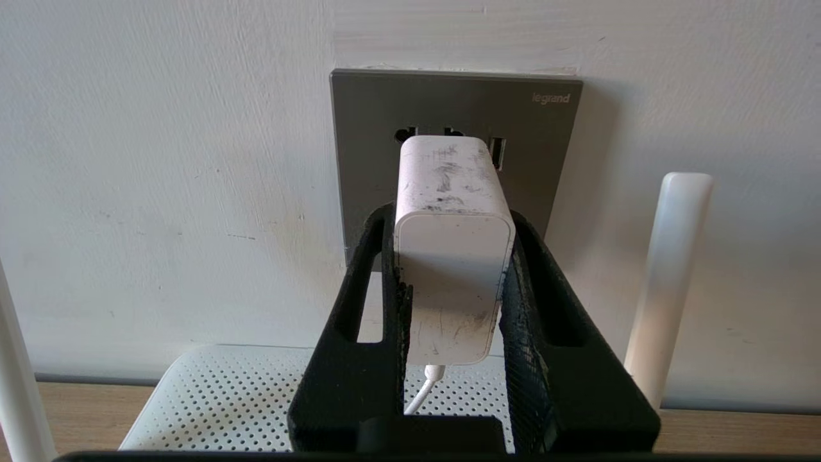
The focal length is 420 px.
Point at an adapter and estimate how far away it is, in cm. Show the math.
Location: (452, 256)
Endpoints: (396, 258), (510, 258)
Size in the image = 510 − 396 = 114 px
Actual size ≈ 3.0 cm
Depth = focal length × actual size / size in the image = 420 × 3.0 / 114 = 11.1 cm
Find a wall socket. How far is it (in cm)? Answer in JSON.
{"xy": [532, 161], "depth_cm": 16.7}
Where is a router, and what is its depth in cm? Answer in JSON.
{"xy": [218, 398], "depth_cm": 22.1}
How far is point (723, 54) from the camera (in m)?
0.156
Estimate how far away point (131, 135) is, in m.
0.177
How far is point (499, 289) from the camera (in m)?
0.112
